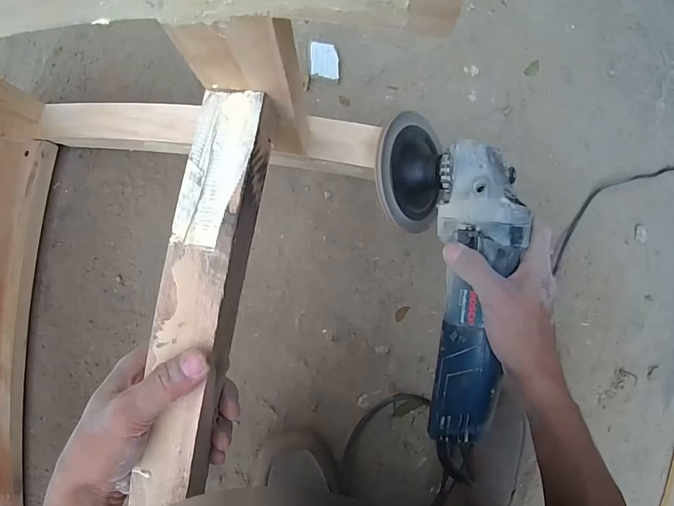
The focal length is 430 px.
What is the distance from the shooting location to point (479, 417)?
0.339m

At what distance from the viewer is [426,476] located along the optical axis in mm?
537

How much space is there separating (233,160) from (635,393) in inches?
30.23

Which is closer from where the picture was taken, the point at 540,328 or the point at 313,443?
the point at 540,328

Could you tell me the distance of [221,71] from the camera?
21.7 centimetres

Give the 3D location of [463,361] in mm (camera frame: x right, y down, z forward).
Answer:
(107, 88, 341)

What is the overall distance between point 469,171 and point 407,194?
0.065m

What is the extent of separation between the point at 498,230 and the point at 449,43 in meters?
0.395

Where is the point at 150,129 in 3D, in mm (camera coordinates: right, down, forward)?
(-175, -122, 377)

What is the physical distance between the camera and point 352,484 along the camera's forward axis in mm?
473

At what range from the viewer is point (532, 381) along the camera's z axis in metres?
0.292

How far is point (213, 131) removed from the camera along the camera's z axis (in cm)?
23.9

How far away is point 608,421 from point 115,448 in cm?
74.9

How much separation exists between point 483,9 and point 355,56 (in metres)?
0.297

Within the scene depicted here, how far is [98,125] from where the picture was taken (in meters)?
0.377

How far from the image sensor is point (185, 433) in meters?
0.226

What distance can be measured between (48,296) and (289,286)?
293 mm

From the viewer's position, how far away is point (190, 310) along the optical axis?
0.231 m

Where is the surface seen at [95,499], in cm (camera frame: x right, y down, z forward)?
(-14.7, 15.7, 20.8)
